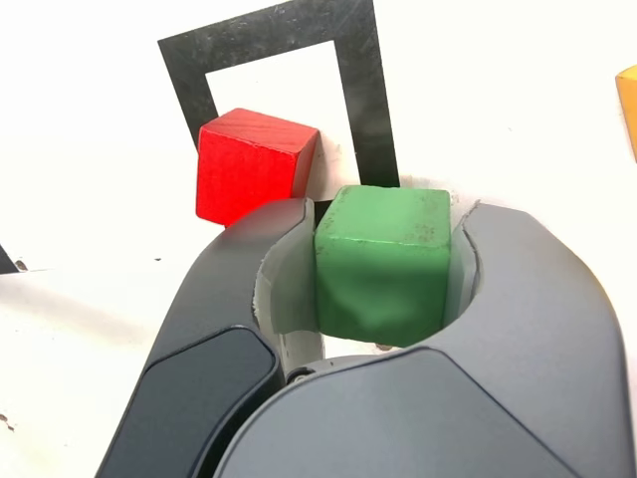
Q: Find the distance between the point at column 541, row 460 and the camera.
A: 0.047 meters.
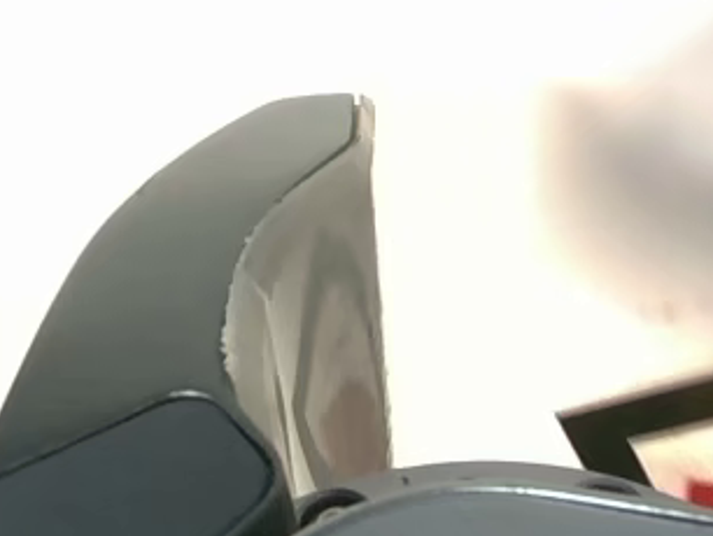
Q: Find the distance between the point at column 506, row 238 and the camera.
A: 0.265 meters.
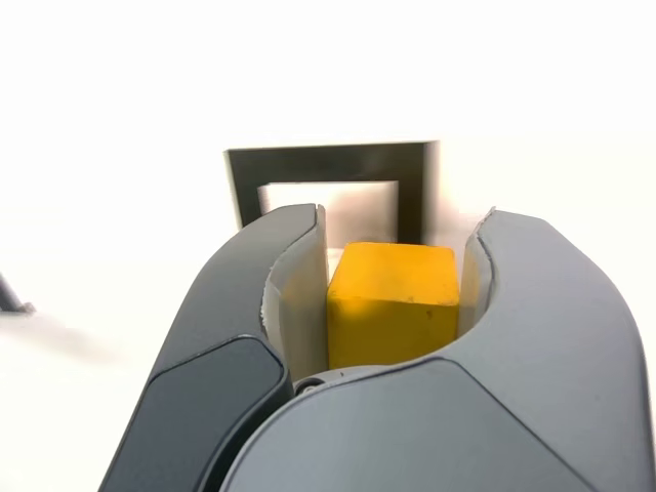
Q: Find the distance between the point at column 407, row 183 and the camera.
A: 0.185 meters.
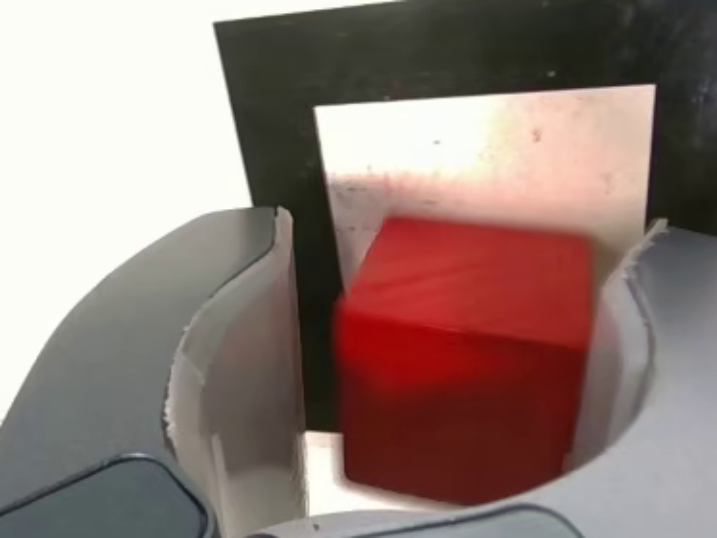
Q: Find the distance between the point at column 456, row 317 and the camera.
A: 0.124 meters.
